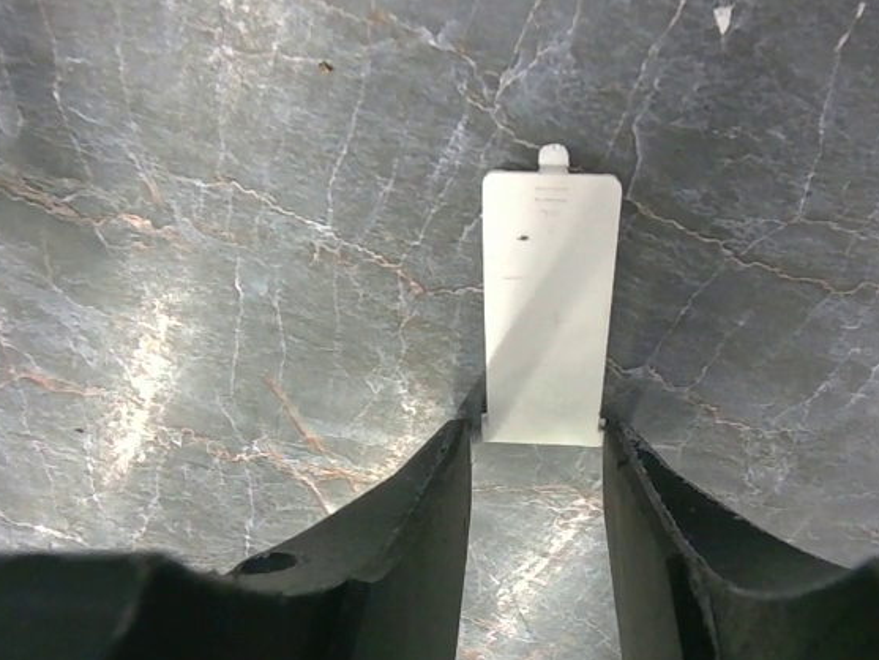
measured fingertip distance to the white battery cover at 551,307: 0.031m
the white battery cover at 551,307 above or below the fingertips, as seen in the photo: above
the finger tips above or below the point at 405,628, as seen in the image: above
